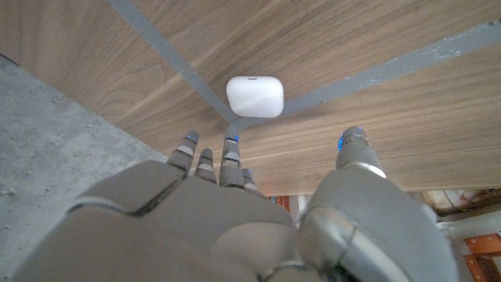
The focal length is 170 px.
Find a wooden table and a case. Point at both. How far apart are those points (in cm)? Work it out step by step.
Wooden table: at (376, 39), depth ≈ 13.1 cm
Case: at (254, 95), depth ≈ 17.3 cm
Difference in the image plane ≈ 9.5 cm
Depth difference = 17.3 - 13.1 = 4.2 cm
Distance = √(difference in the image plane² + depth difference²) = √(9.5² + 4.2²) = 10.4 cm
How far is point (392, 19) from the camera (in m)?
0.12
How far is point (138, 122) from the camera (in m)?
0.29
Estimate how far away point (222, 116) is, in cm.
23.7
